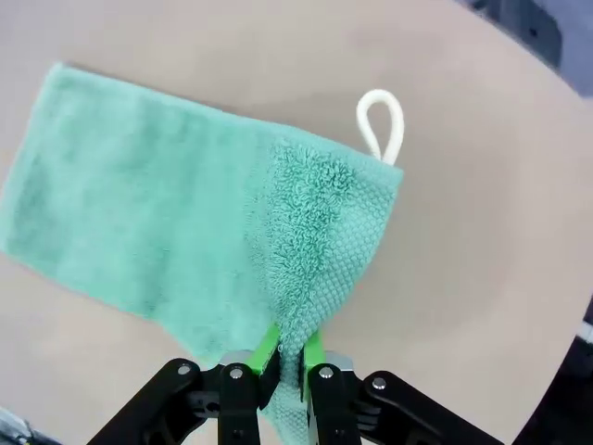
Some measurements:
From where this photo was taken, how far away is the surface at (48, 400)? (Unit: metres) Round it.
0.27
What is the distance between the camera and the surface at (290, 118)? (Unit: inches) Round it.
10
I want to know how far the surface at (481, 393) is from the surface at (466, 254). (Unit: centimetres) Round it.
18
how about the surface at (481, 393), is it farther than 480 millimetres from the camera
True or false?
False.
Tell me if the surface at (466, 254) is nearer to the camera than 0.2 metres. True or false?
False.
